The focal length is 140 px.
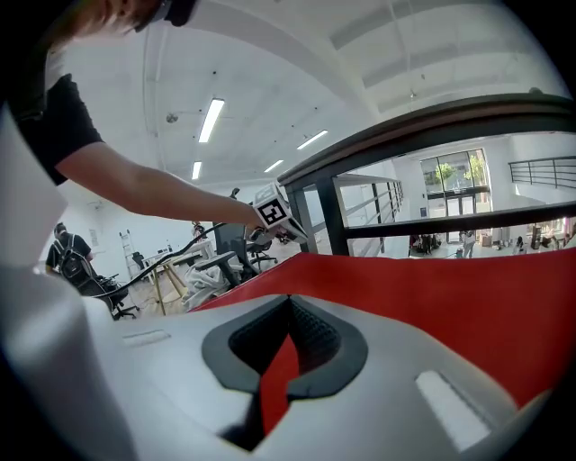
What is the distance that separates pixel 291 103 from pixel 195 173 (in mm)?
3535

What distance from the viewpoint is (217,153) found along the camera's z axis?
422.0cm

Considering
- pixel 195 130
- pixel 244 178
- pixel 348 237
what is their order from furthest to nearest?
pixel 244 178 → pixel 195 130 → pixel 348 237

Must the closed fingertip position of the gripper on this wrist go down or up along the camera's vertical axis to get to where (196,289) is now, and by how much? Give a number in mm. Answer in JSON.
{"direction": "down", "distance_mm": 309}

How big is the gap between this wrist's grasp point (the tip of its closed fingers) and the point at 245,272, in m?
0.878

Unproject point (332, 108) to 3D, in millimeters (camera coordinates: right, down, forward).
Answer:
(1293, -3661, 3254)

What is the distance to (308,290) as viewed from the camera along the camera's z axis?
0.210m

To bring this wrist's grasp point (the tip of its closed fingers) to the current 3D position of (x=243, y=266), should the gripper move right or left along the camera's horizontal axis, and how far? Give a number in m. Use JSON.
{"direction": "left", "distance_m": 0.331}

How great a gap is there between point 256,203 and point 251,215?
0.134 feet

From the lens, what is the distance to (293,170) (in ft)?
1.381

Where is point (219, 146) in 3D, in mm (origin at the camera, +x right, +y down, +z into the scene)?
(-2393, -2759, 3864)

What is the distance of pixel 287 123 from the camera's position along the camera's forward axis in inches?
149.79

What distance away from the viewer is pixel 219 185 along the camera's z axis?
204.76 inches

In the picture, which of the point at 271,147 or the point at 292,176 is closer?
the point at 292,176

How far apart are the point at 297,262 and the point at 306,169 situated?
27.0 cm

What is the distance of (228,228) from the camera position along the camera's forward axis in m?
1.091

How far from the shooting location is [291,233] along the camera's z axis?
343 mm

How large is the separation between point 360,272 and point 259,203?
0.770 feet

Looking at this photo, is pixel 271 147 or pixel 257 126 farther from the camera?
pixel 271 147

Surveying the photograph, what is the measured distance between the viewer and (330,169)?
1.130ft

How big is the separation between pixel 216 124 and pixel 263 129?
150.9 cm

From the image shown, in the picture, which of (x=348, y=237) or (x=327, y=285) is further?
(x=348, y=237)

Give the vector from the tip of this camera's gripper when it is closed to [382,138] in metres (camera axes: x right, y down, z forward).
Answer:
(0.202, -0.242, 0.115)

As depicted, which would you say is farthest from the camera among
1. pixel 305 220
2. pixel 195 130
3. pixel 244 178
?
pixel 244 178

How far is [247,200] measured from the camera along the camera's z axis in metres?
6.001

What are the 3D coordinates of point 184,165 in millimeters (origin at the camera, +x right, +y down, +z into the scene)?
(-3850, -2285, 3926)

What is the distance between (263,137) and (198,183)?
3.076 m
